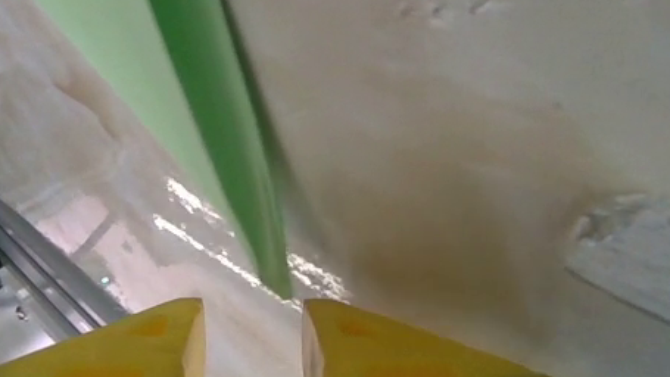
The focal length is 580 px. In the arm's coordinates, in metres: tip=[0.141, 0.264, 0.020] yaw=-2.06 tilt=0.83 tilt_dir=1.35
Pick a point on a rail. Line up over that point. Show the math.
Rail: at (2, 215)
Spot straight below the gripper: (288, 297)
Error right in the image: about -0.174 m
Error up in the image: about -0.116 m (measured in the arm's xy plane; from this camera angle, the point appears above the landing spot)
Image right, in the arm's axes = (cos(yaw), sin(yaw)) = (cos(-2.06), sin(-2.06)) = (-0.470, -0.883)
Image up, in the arm's axes = (-sin(yaw), cos(yaw)) = (0.883, -0.470)
Move = error right * image right + error up * image up = -0.174 * (-0.470, -0.883) + (-0.116) * (0.883, -0.470) = (-0.021, 0.208) m
New position = tip + move = (0.141, 0.264) + (-0.021, 0.208) = (0.120, 0.472) m
Length of the move = sqrt((-0.021)^2 + 0.208^2) = 0.209 m
Lined up already (within 0.02 m)? 0.209 >= 0.02, so no
